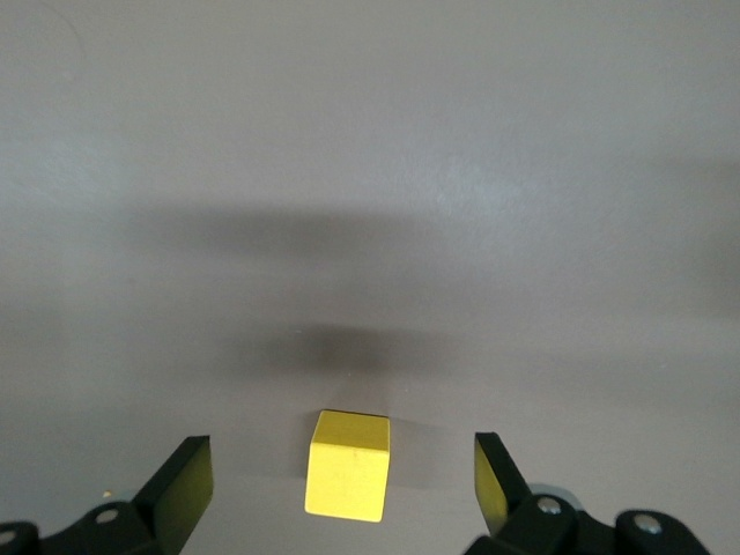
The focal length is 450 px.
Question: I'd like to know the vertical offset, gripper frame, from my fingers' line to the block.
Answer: 2.7 inches down

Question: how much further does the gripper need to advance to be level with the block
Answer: approximately 4.2 inches

